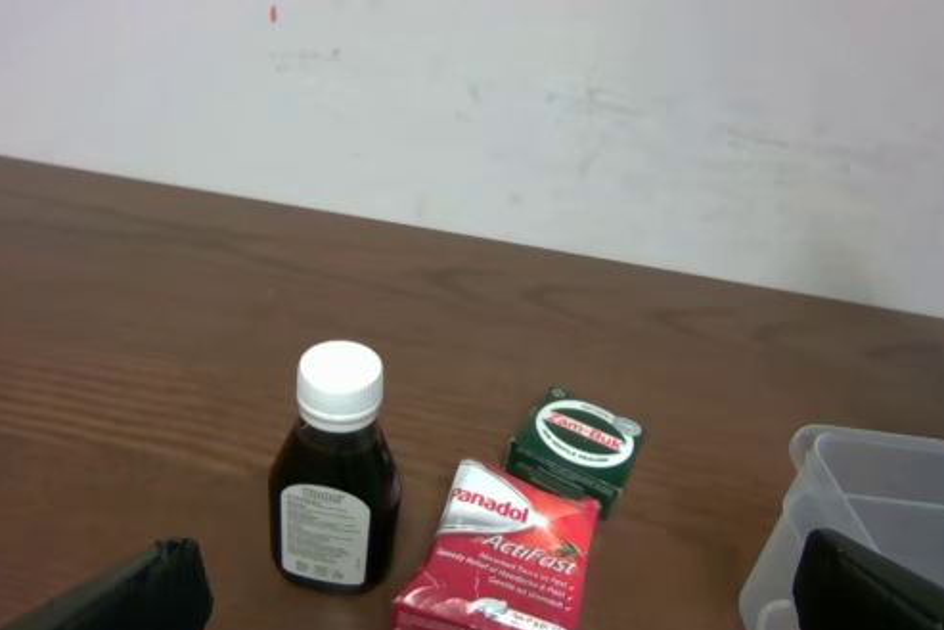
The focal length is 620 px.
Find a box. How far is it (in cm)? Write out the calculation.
Position in the image: (573, 449)
Opposite edges: (525, 425), (628, 475)
Size in the image = sqrt((628 - 525)**2 + (475 - 425)**2) = 114 px
Physical size ~ 6.0 cm
Distance = focal length * physical size / size in the image = 620 * 6.0 / 114 = 32.6 cm
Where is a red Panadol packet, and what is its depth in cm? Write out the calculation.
Position in the image: (489, 604)
Opposite edges: (432, 555), (581, 596)
Size in the image = sqrt((581 - 432)**2 + (596 - 555)**2) = 155 px
Physical size ~ 6.1 cm
Distance = focal length * physical size / size in the image = 620 * 6.1 / 155 = 24.4 cm
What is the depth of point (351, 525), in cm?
24.3
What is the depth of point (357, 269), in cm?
51.9
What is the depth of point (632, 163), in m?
0.57
